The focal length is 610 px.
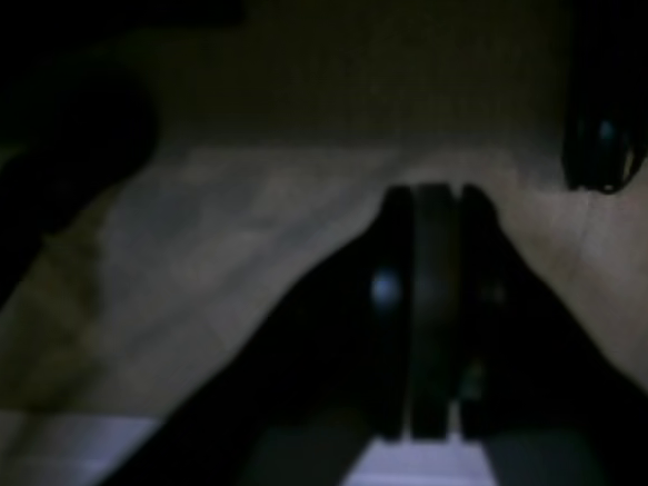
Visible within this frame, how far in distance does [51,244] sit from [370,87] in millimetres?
506

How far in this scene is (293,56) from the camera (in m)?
0.64

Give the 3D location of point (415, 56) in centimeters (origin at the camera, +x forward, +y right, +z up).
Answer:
(61.7, 9.5, 19.1)

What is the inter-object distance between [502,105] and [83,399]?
887mm

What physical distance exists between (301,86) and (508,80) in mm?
219

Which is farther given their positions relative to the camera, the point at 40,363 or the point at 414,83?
the point at 40,363

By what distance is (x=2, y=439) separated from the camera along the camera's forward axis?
1.17 metres

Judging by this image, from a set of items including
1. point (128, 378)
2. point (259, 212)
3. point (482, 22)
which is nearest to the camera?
point (482, 22)

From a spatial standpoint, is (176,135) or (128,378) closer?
(176,135)

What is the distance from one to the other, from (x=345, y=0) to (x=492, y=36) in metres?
0.15

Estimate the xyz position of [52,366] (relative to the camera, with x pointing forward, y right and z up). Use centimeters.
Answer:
(107.6, -44.0, -20.5)

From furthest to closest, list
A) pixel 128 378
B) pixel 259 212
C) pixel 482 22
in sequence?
pixel 128 378
pixel 259 212
pixel 482 22

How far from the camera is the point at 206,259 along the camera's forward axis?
85.4cm

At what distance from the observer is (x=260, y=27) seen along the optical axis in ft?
2.07

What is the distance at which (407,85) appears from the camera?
0.64 m

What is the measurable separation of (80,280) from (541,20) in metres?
0.71

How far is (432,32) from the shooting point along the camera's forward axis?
0.60 meters

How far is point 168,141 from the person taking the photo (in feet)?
2.44

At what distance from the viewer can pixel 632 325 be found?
79.1 cm

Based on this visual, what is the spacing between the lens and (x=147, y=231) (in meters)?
0.84

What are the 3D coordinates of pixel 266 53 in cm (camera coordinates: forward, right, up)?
(64.9, -5.6, 19.5)

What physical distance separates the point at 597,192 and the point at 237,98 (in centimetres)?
42.5
